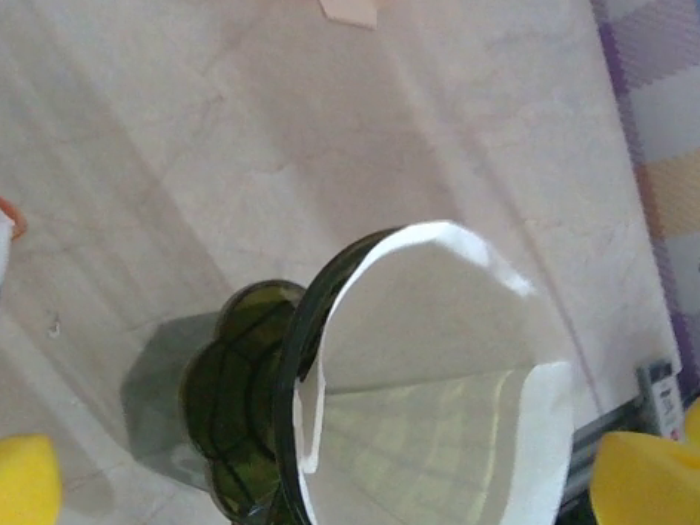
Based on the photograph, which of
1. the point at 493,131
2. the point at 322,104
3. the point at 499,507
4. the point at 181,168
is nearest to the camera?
the point at 499,507

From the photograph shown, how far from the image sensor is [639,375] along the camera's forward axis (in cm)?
57.2

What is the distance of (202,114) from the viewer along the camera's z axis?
0.330 meters

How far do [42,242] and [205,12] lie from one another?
170 millimetres

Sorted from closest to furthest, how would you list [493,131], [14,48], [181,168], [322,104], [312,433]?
[312,433]
[14,48]
[181,168]
[322,104]
[493,131]

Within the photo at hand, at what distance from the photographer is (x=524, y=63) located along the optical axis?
543 mm

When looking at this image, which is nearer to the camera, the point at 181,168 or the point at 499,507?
the point at 499,507

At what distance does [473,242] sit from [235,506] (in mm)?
122

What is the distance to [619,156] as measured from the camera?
62.4 cm

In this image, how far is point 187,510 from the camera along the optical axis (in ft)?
0.953

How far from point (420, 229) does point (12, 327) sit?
0.197m

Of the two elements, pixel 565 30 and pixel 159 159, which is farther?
pixel 565 30

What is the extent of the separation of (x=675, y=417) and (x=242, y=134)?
0.500 m

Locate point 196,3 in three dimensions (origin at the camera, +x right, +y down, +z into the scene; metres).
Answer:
(-0.092, -0.155, 0.338)

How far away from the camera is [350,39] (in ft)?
1.351

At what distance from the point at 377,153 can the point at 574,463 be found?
0.970ft

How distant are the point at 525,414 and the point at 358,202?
22.3 centimetres

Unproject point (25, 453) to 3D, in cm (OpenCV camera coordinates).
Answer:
(-4.7, 2.8, 8.3)

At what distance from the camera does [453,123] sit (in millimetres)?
466

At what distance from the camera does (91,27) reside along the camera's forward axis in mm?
297

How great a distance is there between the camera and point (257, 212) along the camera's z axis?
342mm

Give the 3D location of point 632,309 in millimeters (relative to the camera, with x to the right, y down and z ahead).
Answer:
(279, 46, 589)

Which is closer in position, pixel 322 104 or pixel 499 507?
pixel 499 507
